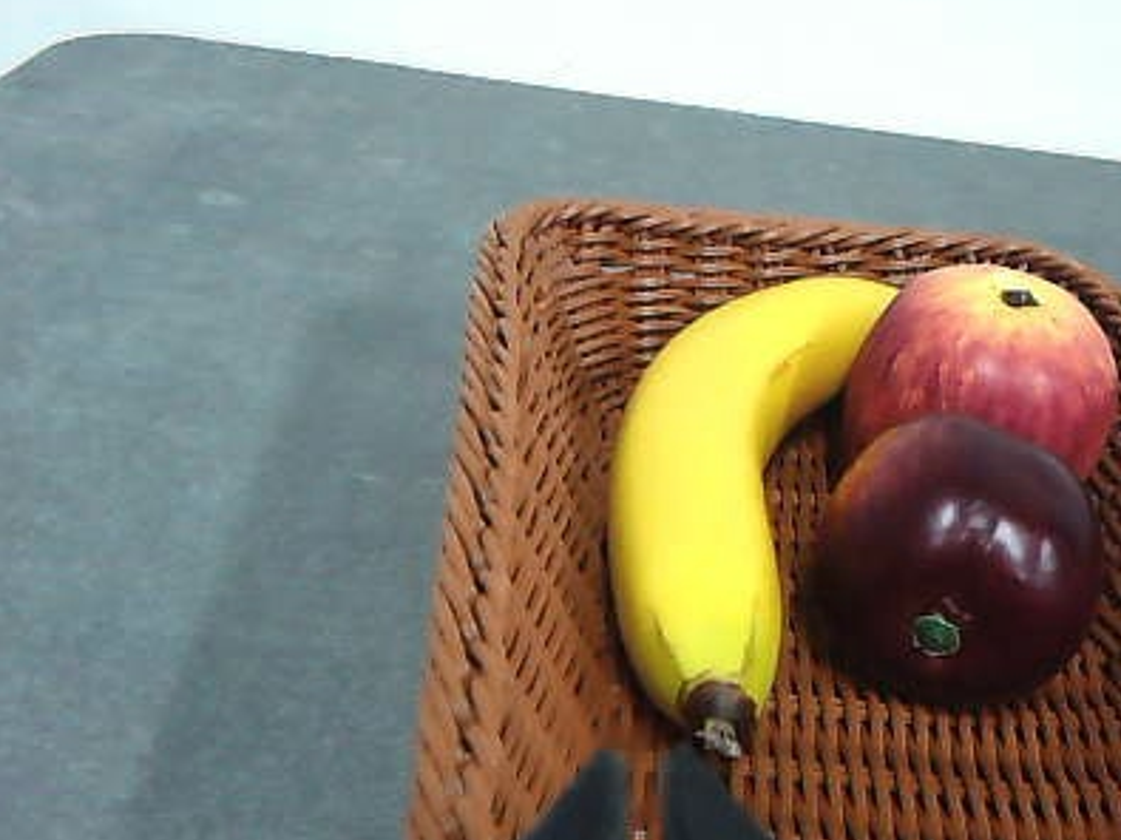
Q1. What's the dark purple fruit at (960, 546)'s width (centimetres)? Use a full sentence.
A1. The width across the dark purple fruit at (960, 546) works out to 6.1 cm.

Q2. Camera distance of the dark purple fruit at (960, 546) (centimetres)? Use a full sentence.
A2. The distance from the camera to the dark purple fruit at (960, 546) is 27.4 cm.

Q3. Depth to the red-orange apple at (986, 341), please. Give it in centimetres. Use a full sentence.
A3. By my estimate, the red-orange apple at (986, 341) is 31.9 cm from the camera.

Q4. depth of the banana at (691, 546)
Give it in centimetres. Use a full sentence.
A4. The estimated depth of the banana at (691, 546) from the camera is 27.5 cm.

